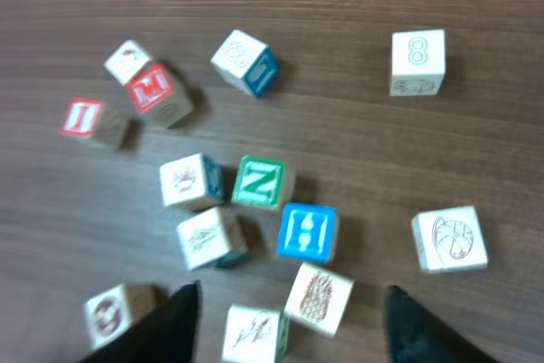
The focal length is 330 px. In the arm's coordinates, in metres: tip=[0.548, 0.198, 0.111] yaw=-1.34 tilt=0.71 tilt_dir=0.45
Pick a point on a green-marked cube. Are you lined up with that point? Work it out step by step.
Green-marked cube: at (265, 183)
Where the gripper would land, going straight down: (322, 285)
Offset right in the picture ≈ -0.034 m
Offset up in the picture ≈ 0.059 m
Picture right, in the arm's axes = (cos(yaw), sin(yaw)) = (cos(-1.34), sin(-1.34)) = (0.229, -0.973)
Picture up, in the arm's axes = (-sin(yaw), cos(yaw)) = (0.973, 0.229)
Move = offset right * picture right + offset up * picture up = -0.034 * (0.229, -0.973) + 0.059 * (0.973, 0.229) = (0.050, 0.047) m
Target = tip + move = (0.548, 0.198) + (0.050, 0.047) = (0.598, 0.245) m
Length of the move = sqrt(0.050^2 + 0.047^2) = 0.069 m
Lined up (within 0.02 m)? 0.069 >= 0.02, so no
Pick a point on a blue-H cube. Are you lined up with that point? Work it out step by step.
Blue-H cube: at (309, 221)
Where the gripper would land, going straight down: (322, 285)
Offset right in the picture ≈ -0.007 m
Offset up in the picture ≈ 0.036 m
Picture right, in the arm's axes = (cos(yaw), sin(yaw)) = (cos(-1.34), sin(-1.34)) = (0.229, -0.973)
Picture up, in the arm's axes = (-sin(yaw), cos(yaw)) = (0.973, 0.229)
Move = offset right * picture right + offset up * picture up = -0.007 * (0.229, -0.973) + 0.036 * (0.973, 0.229) = (0.033, 0.015) m
Target = tip + move = (0.548, 0.198) + (0.033, 0.015) = (0.581, 0.213) m
Length of the move = sqrt(0.033^2 + 0.015^2) = 0.036 m
Lined up (within 0.02 m)? 0.036 >= 0.02, so no
